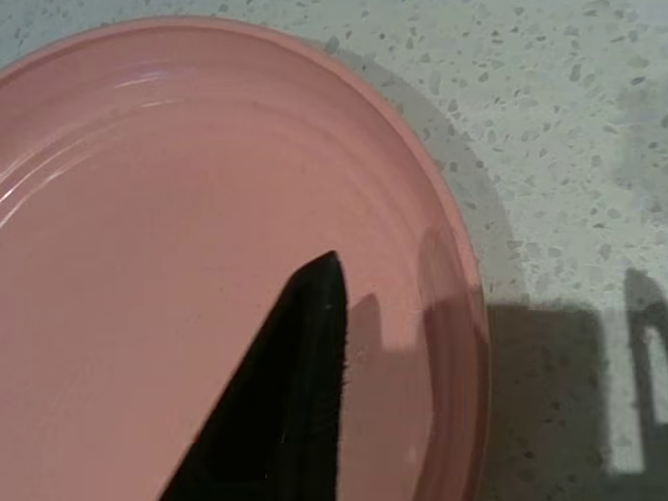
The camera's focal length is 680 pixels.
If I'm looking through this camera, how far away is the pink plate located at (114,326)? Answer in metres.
Roughly 0.204m.

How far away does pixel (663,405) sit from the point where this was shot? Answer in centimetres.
Its depth is about 14.3cm.

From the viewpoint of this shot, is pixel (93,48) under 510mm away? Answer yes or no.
yes

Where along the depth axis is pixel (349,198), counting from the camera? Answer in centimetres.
17.7cm, roughly.

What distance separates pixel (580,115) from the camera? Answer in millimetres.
Its depth is about 172mm.

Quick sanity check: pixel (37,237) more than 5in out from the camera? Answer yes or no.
yes

